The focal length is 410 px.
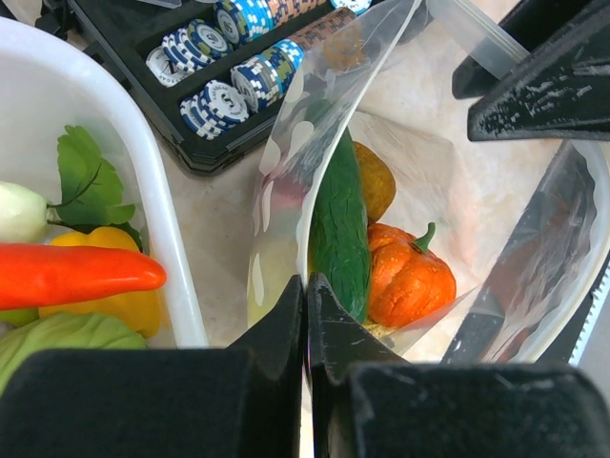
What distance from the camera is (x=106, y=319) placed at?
0.662 feet

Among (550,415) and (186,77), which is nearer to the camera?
(550,415)

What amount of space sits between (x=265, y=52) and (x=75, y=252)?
217 mm

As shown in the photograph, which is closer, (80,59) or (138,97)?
(80,59)

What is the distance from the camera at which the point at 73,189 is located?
28.1 centimetres

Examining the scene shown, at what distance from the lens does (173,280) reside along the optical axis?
7.80 inches

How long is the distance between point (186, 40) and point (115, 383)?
339 mm

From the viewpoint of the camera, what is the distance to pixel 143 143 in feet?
0.668

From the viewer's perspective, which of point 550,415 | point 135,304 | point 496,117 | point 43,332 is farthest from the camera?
point 135,304

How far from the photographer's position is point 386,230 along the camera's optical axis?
283 millimetres

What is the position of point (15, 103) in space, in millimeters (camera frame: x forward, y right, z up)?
(222, -157, 68)

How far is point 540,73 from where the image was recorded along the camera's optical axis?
4.98 inches

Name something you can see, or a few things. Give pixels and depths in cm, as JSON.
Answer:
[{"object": "orange-red carrot", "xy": [21, 277], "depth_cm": 18.3}, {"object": "orange pumpkin-like fruit", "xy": [408, 277], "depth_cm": 25.6}, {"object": "cucumber", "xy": [338, 224], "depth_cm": 24.9}]

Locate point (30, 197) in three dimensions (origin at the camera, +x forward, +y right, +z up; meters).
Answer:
(0.274, -0.182, 0.021)

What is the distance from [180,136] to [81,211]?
87mm

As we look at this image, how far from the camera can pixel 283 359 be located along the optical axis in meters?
0.076

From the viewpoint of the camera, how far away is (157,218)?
20.2 centimetres

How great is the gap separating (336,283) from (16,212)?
0.210m
